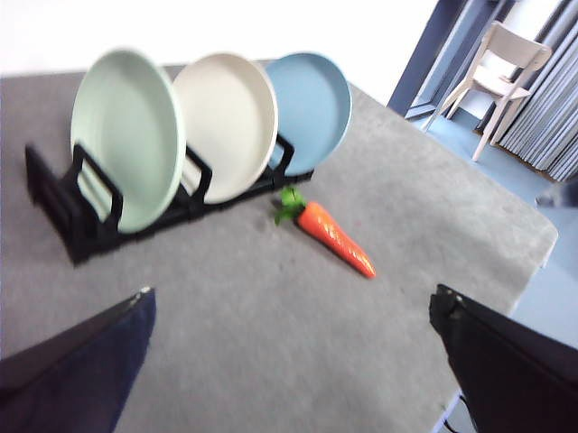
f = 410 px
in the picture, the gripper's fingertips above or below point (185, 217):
below
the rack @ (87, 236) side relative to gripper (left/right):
left
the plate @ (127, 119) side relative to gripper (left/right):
left
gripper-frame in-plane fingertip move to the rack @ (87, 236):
left by 0.230 m, down by 0.108 m
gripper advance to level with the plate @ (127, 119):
0.385 m
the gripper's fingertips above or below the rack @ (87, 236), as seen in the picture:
below
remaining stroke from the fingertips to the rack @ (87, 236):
0.303 m
